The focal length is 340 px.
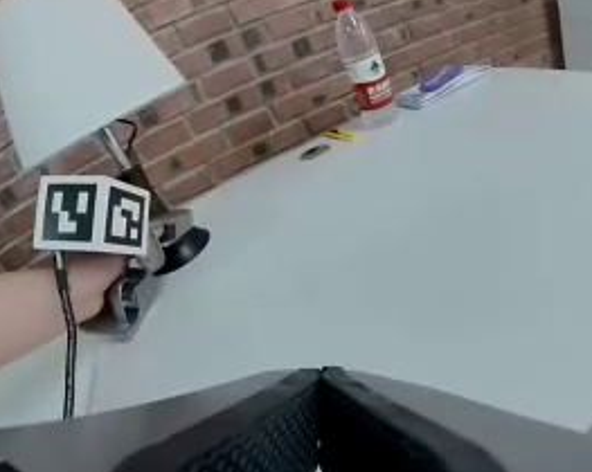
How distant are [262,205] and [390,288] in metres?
0.261

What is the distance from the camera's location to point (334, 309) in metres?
0.283

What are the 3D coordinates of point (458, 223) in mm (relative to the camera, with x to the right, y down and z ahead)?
(153, -10, 301)

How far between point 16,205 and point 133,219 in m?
0.542

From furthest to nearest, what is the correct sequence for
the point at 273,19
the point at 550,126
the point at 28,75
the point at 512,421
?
1. the point at 273,19
2. the point at 550,126
3. the point at 28,75
4. the point at 512,421

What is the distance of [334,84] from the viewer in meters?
0.754

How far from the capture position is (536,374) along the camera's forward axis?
172mm

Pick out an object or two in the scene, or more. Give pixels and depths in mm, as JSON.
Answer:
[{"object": "lamp", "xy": [77, 64], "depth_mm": 266}]

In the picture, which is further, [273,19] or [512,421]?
[273,19]

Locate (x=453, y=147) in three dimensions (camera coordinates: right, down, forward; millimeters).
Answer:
(210, -117, 415)

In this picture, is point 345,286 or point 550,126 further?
point 550,126

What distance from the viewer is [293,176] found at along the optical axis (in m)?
0.529

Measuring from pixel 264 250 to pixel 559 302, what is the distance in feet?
0.966

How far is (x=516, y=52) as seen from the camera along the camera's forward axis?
0.896 metres

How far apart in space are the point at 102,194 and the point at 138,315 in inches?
5.96

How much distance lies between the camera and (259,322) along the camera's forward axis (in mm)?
303

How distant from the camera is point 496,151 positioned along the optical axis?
1.201 ft

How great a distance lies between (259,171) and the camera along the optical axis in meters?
0.600
